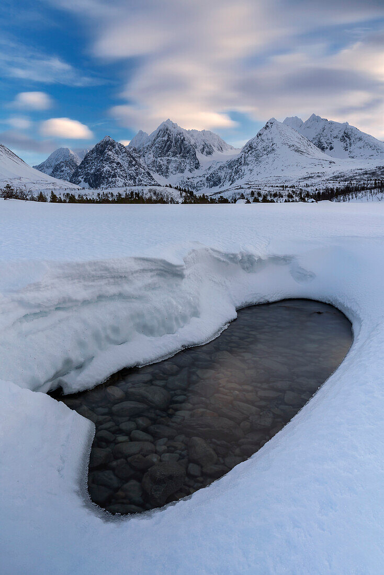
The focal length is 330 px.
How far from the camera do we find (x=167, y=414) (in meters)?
3.77

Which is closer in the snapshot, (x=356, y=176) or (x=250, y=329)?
(x=250, y=329)

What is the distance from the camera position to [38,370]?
3684 mm

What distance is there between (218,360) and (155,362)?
3.09ft

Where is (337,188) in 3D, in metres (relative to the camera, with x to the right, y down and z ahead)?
(19.22, -13.13, 43.50)

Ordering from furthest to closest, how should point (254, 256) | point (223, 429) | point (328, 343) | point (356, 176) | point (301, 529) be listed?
point (356, 176) > point (254, 256) > point (328, 343) > point (223, 429) > point (301, 529)

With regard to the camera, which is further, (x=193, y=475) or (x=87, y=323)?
(x=87, y=323)

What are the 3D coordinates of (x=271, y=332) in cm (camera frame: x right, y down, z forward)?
(139, 78, 575)

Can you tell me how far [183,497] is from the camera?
268 cm

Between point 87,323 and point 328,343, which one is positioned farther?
point 328,343

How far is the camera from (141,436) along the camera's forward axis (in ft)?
11.3

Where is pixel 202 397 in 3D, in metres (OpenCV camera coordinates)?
(0.13, 1.35, 4.06)

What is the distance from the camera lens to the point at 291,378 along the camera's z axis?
438 centimetres

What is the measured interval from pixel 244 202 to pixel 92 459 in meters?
19.8

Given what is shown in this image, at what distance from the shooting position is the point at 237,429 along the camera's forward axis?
3506mm

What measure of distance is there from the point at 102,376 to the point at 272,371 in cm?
231

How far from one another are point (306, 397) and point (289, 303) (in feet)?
10.8

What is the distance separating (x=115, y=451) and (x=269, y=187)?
207ft

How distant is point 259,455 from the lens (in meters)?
2.85

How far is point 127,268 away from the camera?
487 cm

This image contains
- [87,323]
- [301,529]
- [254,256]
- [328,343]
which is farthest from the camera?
[254,256]

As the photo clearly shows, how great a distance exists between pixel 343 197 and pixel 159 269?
32603 mm

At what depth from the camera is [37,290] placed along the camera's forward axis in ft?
12.5
